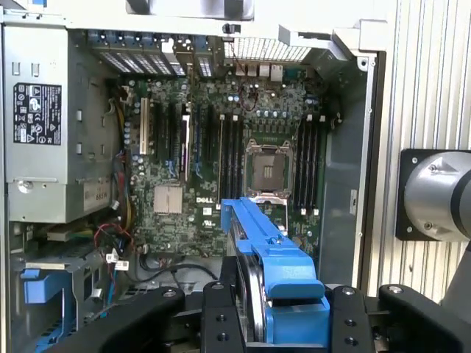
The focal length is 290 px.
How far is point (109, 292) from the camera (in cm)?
41.7
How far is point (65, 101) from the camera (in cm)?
31.6
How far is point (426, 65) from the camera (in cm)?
49.6
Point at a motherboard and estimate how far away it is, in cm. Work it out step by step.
Location: (207, 143)
Opposite edges: (131, 168), (323, 163)
Apparent span = sqrt((323 - 131)**2 + (168 - 163)**2) = 192 px
Physical span ~ 31.3 cm
Distance = focal length * physical span / apparent span = 290 * 31.3 / 192 = 47.3 cm
